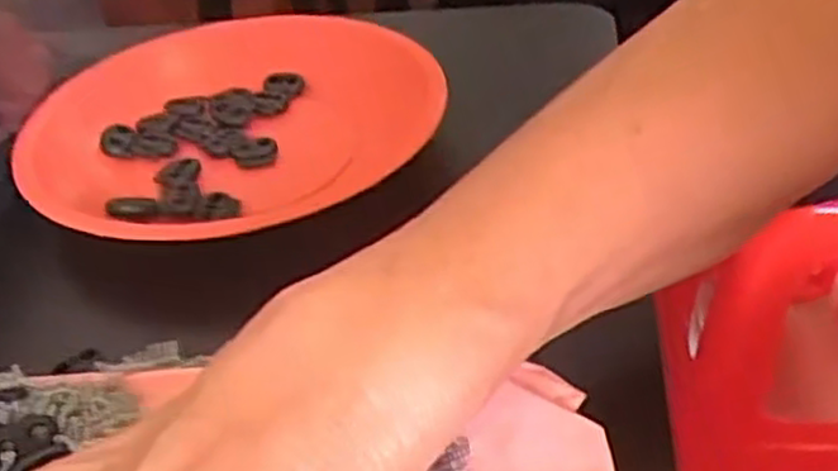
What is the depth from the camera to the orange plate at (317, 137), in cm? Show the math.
Edge pixels: (13, 180), (443, 71)
Real size across the line of sight ≈ 21.5 cm
Size in pixels = √((443 − 13)² + (180 − 71)²) = 444 px
Focal length ≈ 910 px
Depth = focal length × real size ÷ size in pixels = 910 × 21.5 ÷ 444 = 44.1 cm
